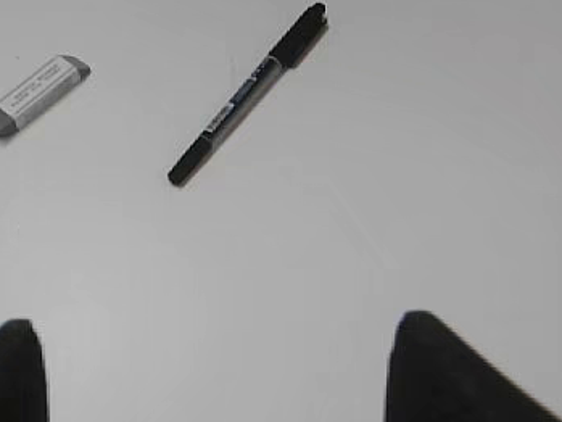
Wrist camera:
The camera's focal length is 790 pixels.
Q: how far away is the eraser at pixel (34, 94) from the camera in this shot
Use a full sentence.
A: The range from the camera to the eraser at pixel (34, 94) is 399 mm.
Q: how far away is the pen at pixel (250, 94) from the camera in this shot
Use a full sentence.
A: The range from the camera to the pen at pixel (250, 94) is 409 mm.
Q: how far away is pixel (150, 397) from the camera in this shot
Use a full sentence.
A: The range from the camera to pixel (150, 397) is 333 mm.
